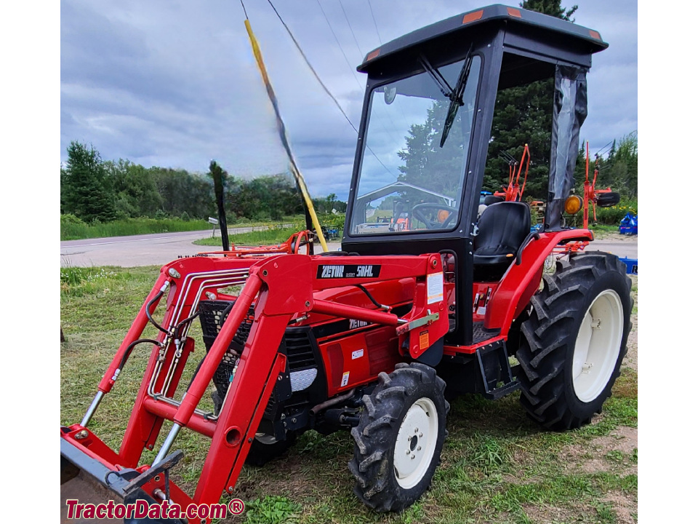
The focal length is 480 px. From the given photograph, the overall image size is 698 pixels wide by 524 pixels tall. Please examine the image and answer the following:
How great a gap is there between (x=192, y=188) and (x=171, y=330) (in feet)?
56.7

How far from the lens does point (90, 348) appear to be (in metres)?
6.05

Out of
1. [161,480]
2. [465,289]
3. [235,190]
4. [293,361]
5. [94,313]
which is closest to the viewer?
[161,480]

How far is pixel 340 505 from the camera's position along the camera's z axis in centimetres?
273

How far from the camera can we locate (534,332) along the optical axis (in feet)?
11.1

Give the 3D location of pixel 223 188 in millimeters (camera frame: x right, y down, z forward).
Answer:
(-2693, -1569, 10297)

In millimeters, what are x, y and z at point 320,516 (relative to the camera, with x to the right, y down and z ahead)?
(-159, 1408, 2656)

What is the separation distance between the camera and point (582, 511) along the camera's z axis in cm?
265

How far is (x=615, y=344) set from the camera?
157 inches

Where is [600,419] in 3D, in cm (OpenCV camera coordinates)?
(199, 125, 379)

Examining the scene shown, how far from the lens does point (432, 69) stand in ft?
10.9

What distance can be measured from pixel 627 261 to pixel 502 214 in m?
4.11

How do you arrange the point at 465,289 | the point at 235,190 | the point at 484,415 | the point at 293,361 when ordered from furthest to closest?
the point at 235,190 > the point at 484,415 > the point at 465,289 > the point at 293,361

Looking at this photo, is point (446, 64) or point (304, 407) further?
point (446, 64)

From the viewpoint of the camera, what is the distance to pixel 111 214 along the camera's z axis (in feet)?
85.5

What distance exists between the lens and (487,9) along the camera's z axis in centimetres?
301

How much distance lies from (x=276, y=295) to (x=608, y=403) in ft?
10.7

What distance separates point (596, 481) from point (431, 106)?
105 inches

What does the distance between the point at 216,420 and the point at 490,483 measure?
1.72m

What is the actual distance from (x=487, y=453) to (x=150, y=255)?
14547 mm

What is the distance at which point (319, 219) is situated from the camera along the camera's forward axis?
38.9 ft

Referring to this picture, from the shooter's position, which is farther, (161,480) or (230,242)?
(230,242)

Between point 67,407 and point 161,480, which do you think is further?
point 67,407
